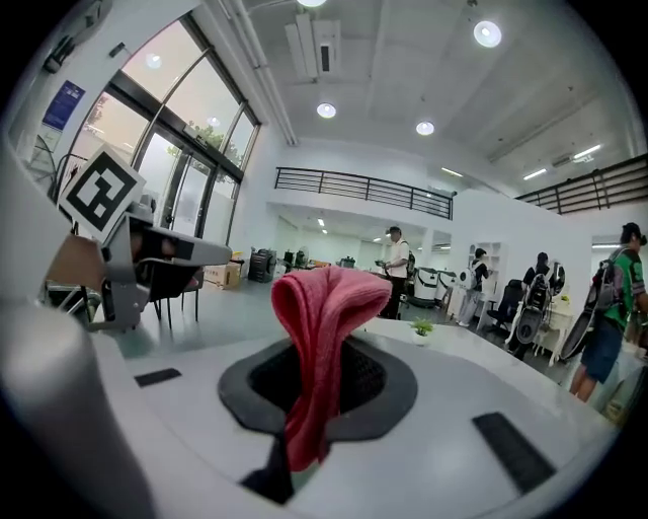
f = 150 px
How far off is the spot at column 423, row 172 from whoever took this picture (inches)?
161.9 inches

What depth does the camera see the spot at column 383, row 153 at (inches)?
166.4 inches

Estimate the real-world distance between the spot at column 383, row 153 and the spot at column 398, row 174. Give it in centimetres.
86.7 centimetres

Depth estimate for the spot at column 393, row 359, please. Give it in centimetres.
6.1 centimetres

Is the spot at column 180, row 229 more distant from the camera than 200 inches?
no

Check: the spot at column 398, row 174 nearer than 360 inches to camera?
yes

